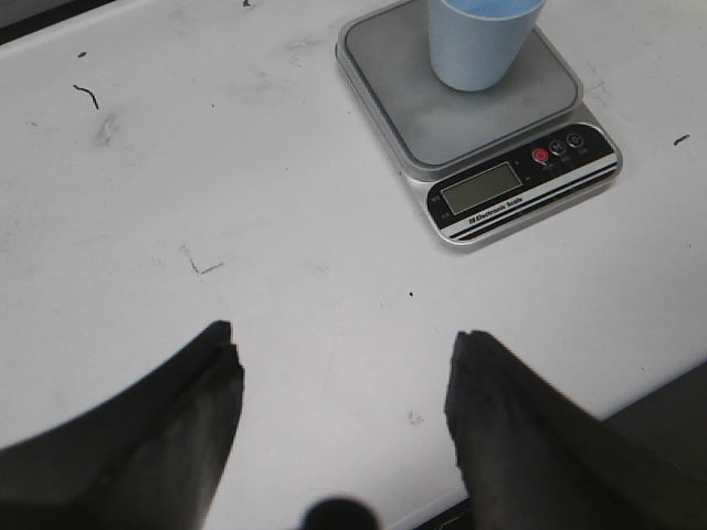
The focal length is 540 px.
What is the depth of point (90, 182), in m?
0.417
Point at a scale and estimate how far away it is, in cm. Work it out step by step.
Position in the image: (504, 155)
Endpoints: (393, 151), (562, 58)
Span in pixels = sqrt((562 - 393)^2 + (151 - 58)^2) = 193 px
True span ≈ 14.5 cm
Distance = focal length * true span / span in pixels = 540 * 14.5 / 193 = 40.6 cm
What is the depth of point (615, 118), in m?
0.423
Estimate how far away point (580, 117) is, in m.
0.401
